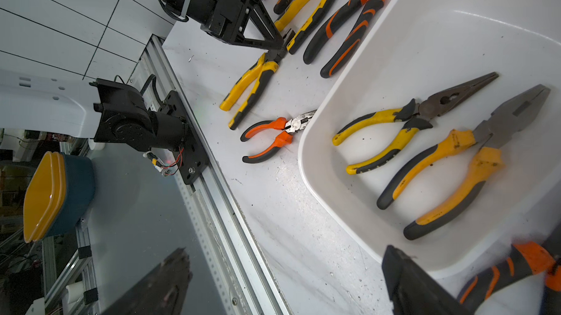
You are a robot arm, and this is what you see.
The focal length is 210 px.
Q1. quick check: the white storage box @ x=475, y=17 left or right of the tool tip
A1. right

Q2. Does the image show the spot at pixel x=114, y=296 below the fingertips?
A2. yes

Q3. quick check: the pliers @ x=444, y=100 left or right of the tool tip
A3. right

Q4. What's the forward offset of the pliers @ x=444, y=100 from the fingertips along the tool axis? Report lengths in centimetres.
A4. 14.6 centimeters

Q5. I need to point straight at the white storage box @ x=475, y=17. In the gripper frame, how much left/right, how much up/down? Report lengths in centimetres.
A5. 19.3 centimeters to the right and 10.1 centimeters up

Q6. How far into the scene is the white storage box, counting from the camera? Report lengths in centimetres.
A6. 21.3 centimeters

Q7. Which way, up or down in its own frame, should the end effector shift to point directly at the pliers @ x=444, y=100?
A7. up

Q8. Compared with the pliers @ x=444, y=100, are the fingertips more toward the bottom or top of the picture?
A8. bottom

